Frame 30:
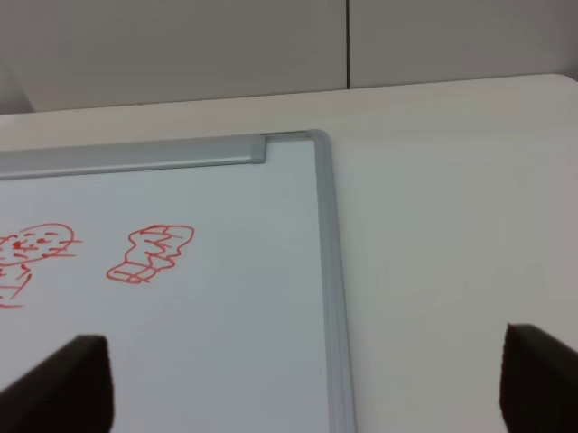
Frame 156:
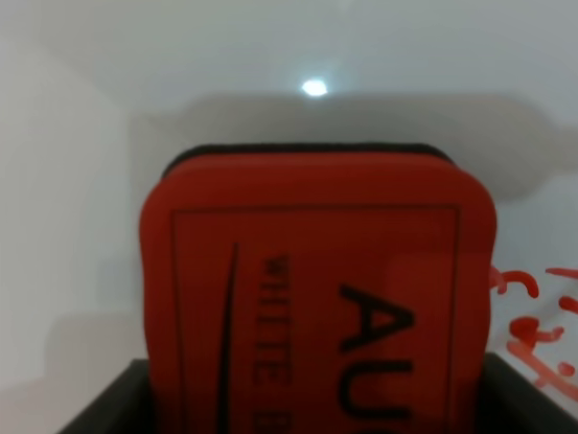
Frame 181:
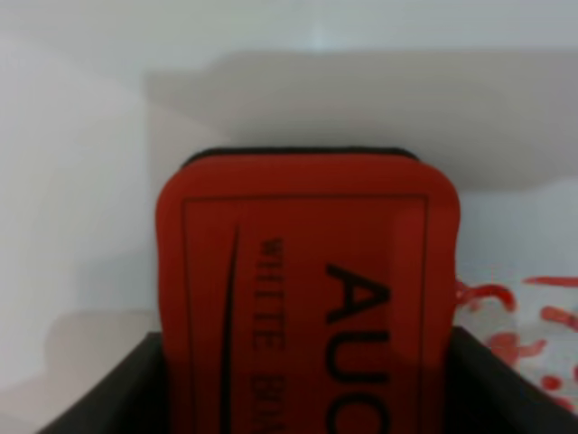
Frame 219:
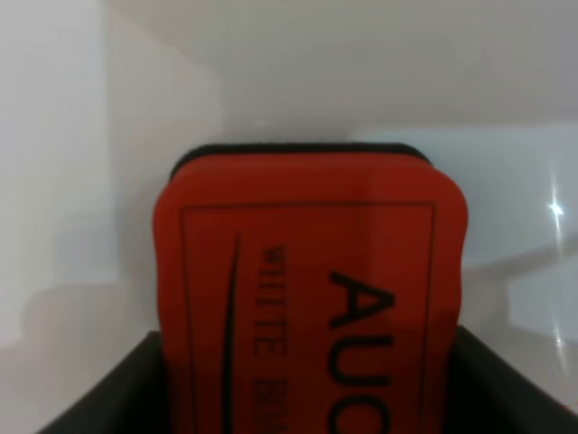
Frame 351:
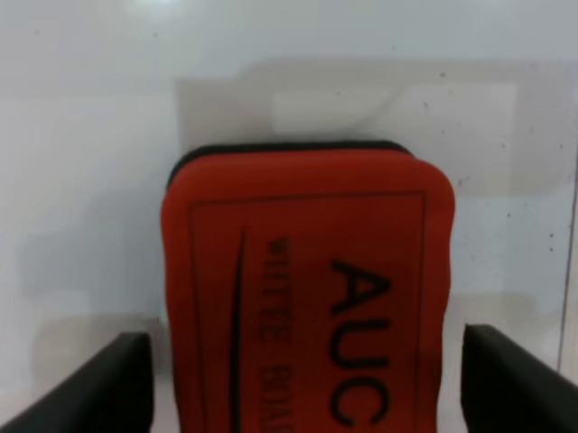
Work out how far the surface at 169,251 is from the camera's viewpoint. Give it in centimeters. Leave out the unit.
11.2
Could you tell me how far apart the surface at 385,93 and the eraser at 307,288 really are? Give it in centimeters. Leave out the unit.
5.0
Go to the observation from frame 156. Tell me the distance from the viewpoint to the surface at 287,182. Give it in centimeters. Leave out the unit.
8.5
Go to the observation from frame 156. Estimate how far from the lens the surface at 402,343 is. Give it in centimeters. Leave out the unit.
8.8
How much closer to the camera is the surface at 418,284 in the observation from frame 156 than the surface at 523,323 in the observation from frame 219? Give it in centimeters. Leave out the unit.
4.7
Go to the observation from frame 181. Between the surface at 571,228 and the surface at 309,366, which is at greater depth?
surface at 571,228
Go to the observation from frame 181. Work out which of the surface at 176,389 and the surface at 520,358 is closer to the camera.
surface at 176,389
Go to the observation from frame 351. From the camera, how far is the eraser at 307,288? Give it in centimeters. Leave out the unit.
11.6
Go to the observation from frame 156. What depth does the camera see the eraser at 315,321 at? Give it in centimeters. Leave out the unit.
8.7
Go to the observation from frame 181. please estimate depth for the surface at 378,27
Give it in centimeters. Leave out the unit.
11.1
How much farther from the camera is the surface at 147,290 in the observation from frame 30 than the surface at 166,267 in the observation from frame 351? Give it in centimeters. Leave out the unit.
35.9
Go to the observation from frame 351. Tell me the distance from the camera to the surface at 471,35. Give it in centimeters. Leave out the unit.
12.9
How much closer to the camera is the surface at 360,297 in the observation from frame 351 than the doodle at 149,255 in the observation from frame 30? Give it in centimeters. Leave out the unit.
38.5
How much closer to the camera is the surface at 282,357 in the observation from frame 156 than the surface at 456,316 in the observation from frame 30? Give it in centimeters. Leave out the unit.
33.7
